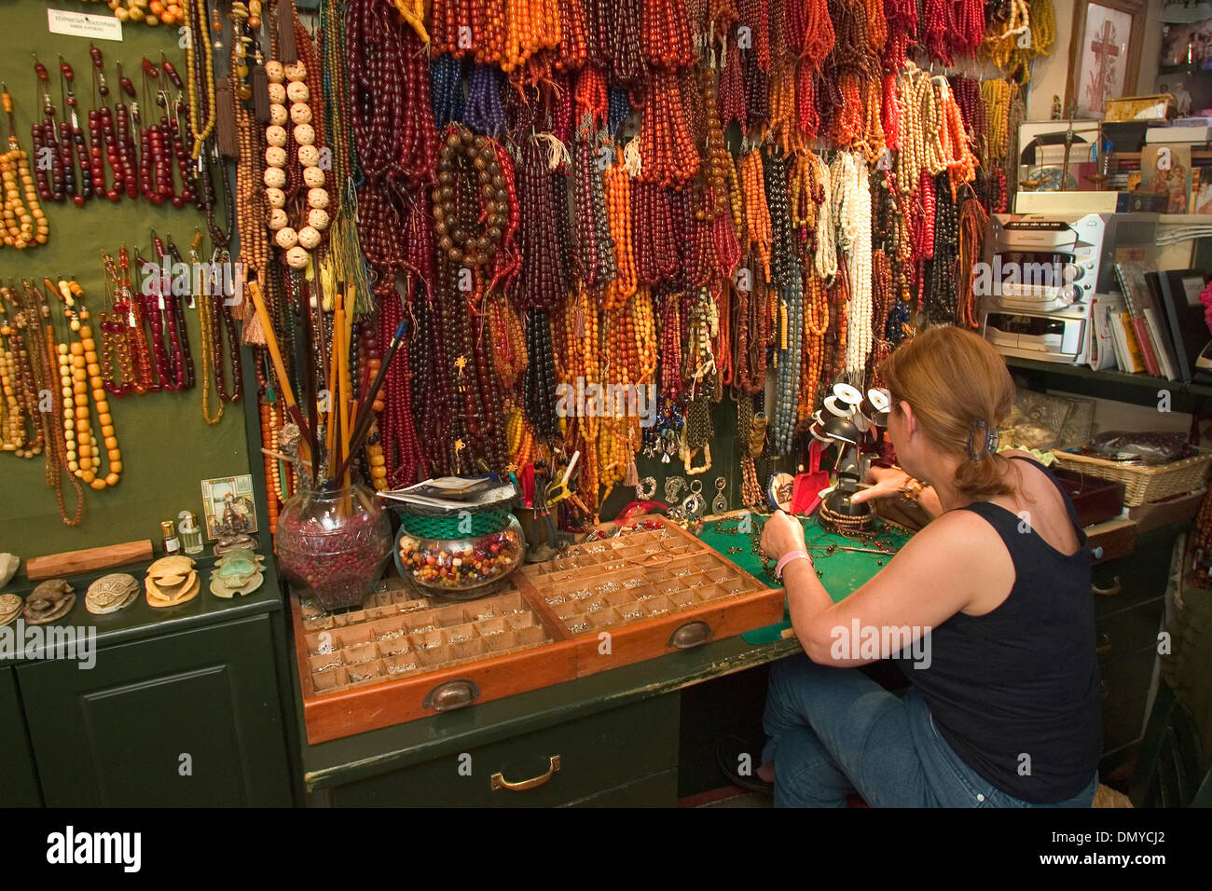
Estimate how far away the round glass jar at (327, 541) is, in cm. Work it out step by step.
Edge pixels: (333, 490), (333, 612)
Real span ~ 27.8 cm
Apparent span = 612 - 490 = 122 px
Focal length ~ 810 px
Depth = focal length * real span / apparent span = 810 * 27.8 / 122 = 184.6 cm
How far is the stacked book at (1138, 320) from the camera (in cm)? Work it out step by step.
Edge pixels: (1119, 261), (1151, 375)
Real span ~ 38.8 cm
Apparent span = sqrt((1151 - 1119)**2 + (375 - 261)**2) = 118 px
Depth = focal length * real span / apparent span = 810 * 38.8 / 118 = 266.3 cm
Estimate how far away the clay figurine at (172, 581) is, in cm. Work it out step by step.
Edge pixels: (144, 581), (199, 581)
Real span ~ 12.4 cm
Apparent span = 199 - 144 = 55 px
Depth = focal length * real span / apparent span = 810 * 12.4 / 55 = 182.6 cm
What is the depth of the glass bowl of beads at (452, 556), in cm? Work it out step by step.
Edge pixels: (395, 564), (525, 548)
Real span ~ 31.5 cm
Apparent span = sqrt((525 - 395)**2 + (564 - 548)**2) = 131 px
Depth = focal length * real span / apparent span = 810 * 31.5 / 131 = 194.8 cm
